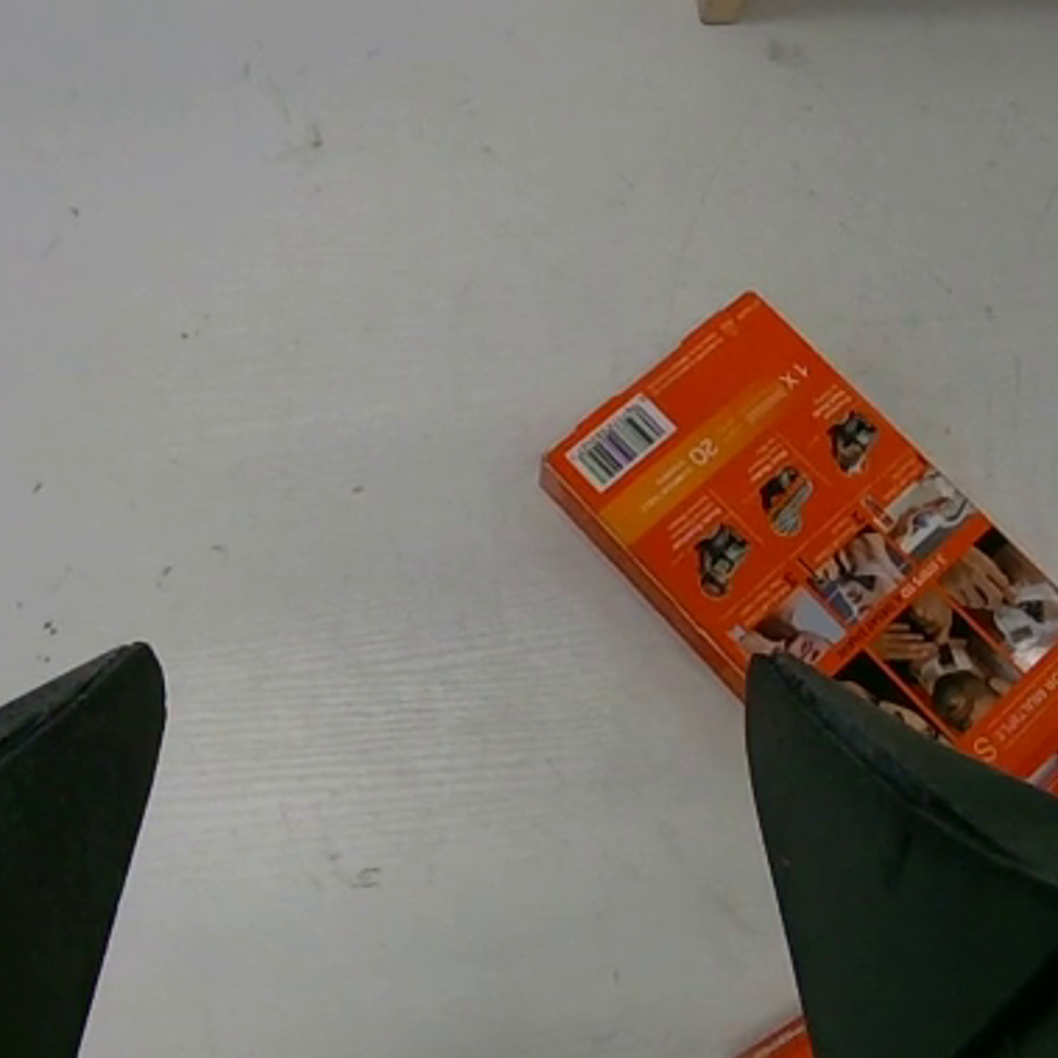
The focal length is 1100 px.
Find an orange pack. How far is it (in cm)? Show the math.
Pixel: (752, 489)
Opposite edges: (637, 386), (1031, 770)
Apparent size = sqrt((1031 - 637)**2 + (770 - 386)**2) = 550 px
Actual size ~ 17.5 cm
Distance from the camera = focal length * actual size / apparent size = 1100 * 17.5 / 550 = 35.0 cm
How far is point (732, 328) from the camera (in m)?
0.378
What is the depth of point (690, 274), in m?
0.412
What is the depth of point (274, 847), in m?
0.348
